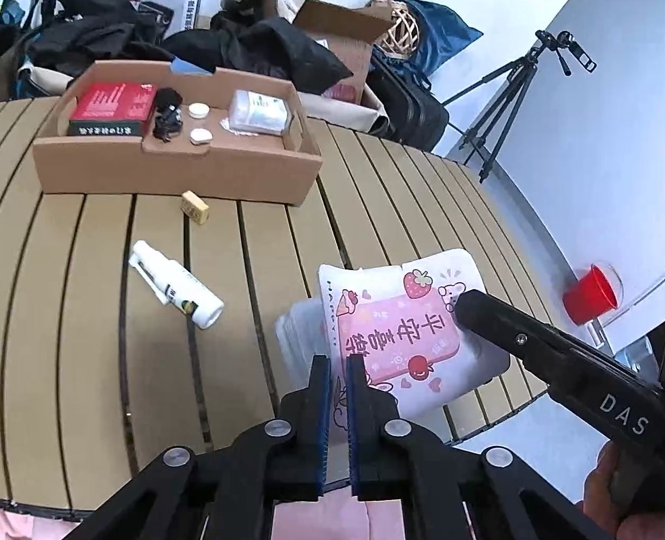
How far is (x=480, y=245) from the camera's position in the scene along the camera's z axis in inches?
20.81

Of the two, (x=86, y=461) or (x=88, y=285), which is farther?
(x=88, y=285)

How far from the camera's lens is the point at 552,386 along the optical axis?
9.7cm

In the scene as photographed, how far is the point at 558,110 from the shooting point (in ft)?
5.705

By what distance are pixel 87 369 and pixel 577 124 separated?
262.3cm

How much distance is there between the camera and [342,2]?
0.744 m

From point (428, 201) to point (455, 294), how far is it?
408 mm

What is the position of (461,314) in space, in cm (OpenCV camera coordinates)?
(6.2, 2.1, 14.8)

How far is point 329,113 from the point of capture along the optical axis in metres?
0.571

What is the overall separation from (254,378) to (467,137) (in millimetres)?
1184

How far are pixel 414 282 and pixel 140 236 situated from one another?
0.819ft

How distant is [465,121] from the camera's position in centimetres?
124.1

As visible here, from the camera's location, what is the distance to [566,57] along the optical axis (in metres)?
1.540

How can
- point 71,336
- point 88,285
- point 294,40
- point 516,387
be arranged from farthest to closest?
point 294,40 > point 516,387 > point 88,285 > point 71,336

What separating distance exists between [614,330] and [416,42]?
2.110 meters

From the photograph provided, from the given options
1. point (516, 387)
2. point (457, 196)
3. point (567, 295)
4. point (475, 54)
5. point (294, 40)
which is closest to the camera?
point (516, 387)

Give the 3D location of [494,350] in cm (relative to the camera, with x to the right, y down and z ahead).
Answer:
(8.5, 4.2, 15.2)

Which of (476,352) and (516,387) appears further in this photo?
(516,387)

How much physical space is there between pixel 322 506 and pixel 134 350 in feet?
0.601

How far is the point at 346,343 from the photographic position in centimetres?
13.8

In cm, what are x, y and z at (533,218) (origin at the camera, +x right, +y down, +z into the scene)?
(146.6, -38.8, 206.3)

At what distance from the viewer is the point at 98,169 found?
246mm
